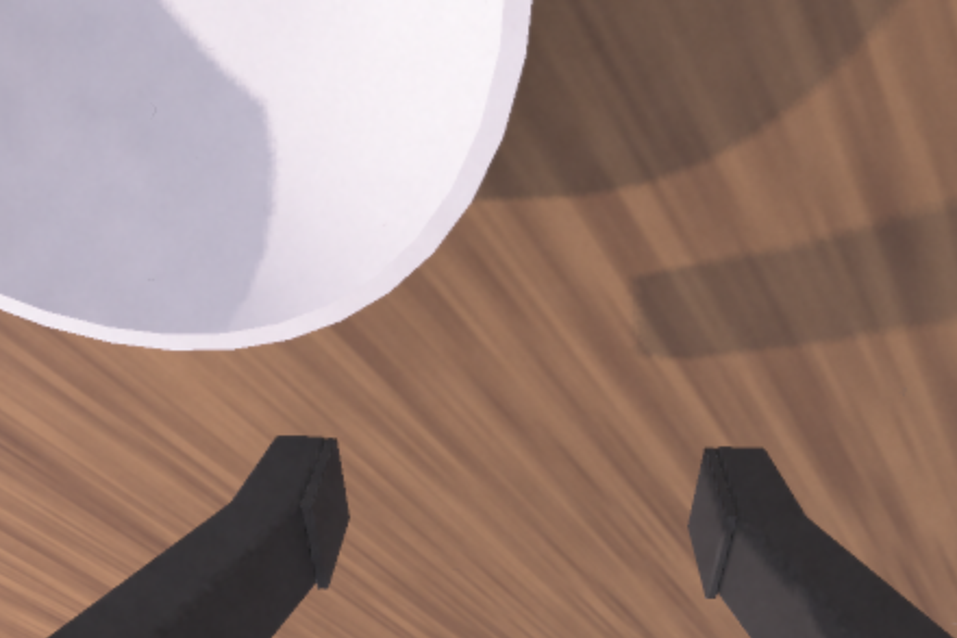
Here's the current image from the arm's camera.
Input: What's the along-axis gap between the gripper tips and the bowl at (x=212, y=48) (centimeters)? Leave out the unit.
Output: 3
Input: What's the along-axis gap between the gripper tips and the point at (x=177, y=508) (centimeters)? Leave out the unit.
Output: 5
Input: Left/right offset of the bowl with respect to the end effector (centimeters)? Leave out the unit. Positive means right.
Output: -5
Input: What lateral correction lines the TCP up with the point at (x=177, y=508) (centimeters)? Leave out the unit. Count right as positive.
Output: -9
